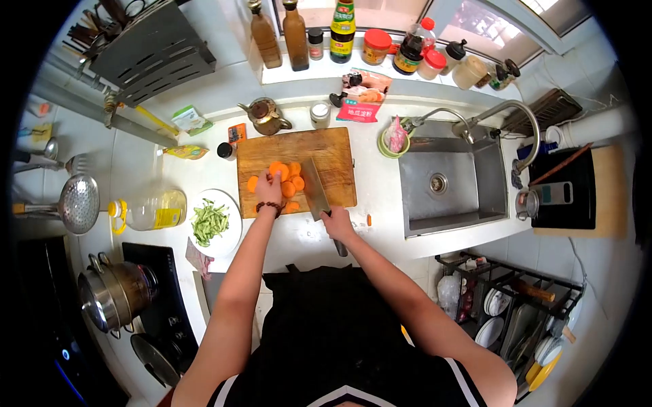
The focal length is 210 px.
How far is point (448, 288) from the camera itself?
118.1 centimetres

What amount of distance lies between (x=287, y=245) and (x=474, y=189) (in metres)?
0.957

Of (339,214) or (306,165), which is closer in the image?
(339,214)

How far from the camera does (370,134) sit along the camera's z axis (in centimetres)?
70.2

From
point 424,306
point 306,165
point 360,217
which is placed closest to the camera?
point 424,306

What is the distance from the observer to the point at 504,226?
671 millimetres

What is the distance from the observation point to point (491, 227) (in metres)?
0.693

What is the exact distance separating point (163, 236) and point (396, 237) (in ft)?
3.098

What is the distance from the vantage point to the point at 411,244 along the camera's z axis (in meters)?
0.703

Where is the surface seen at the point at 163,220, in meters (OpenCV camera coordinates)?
(-0.553, 0.071, 0.521)

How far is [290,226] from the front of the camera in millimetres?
699

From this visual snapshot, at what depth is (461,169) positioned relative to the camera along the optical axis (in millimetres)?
938

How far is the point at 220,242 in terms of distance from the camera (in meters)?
0.666

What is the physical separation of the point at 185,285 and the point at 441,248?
106.1 centimetres

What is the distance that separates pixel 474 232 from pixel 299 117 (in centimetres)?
83.2

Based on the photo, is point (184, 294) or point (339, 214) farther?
point (184, 294)

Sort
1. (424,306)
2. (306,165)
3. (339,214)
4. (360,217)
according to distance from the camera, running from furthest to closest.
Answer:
(360,217) → (306,165) → (339,214) → (424,306)

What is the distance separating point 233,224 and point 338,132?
1.573 feet

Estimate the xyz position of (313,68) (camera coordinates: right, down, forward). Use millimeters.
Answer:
(-53, -400, 549)

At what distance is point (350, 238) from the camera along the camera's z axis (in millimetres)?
504

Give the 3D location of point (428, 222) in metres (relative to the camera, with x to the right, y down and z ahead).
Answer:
(0.508, 0.126, 1.010)

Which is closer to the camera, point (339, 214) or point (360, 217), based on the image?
point (339, 214)

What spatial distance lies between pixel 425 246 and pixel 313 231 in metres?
0.417
